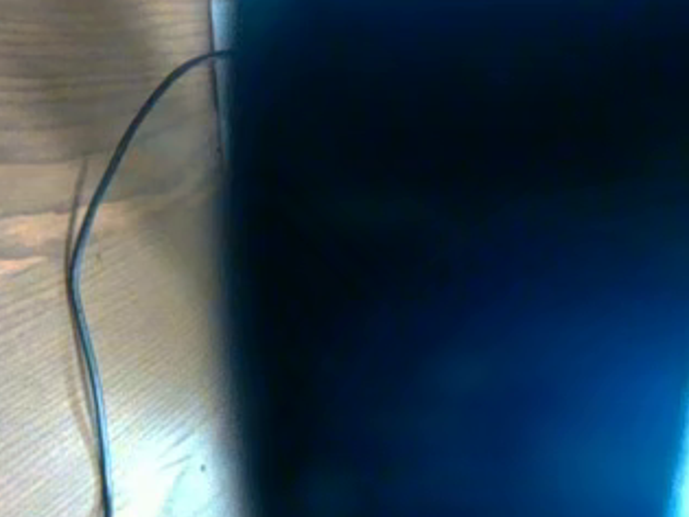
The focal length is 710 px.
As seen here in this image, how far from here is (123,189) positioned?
0.433 m

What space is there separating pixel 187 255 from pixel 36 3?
189mm

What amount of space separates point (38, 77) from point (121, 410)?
0.193m

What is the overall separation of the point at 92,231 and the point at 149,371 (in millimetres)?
105

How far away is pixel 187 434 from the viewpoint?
51.0cm

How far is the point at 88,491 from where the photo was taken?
412 mm

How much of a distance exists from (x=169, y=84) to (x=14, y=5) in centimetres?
13.2

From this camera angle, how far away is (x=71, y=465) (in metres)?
0.397

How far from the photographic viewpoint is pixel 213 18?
0.525 metres

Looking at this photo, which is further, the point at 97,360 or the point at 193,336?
the point at 193,336

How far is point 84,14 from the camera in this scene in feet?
1.297

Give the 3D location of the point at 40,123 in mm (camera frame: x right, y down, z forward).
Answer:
(-148, -66, 368)

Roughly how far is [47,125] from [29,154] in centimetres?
1.9

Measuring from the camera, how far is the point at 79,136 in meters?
0.397

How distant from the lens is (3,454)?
35.2 centimetres

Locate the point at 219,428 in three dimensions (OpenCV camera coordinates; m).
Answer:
(-0.094, 0.130, 0.556)

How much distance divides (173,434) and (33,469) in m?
0.130

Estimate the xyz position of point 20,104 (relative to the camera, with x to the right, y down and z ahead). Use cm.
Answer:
(-15.2, -7.3, 35.6)

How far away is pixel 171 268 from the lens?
1.589 feet
